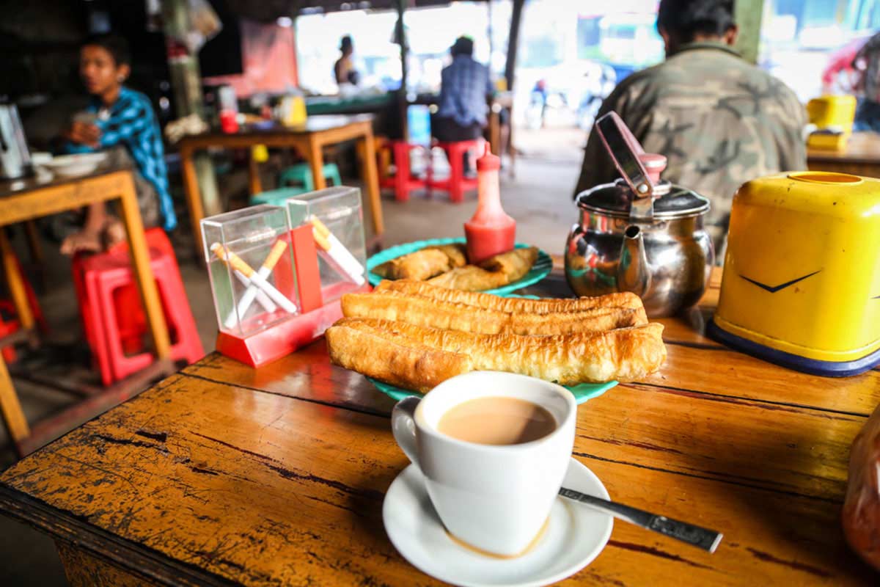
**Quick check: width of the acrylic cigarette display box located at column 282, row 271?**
The acrylic cigarette display box located at column 282, row 271: about 13.7 cm.

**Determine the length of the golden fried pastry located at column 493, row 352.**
around 22.8 cm

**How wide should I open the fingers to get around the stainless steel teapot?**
About 17.8 cm, judging by the image.

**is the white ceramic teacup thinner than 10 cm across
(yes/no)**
Yes

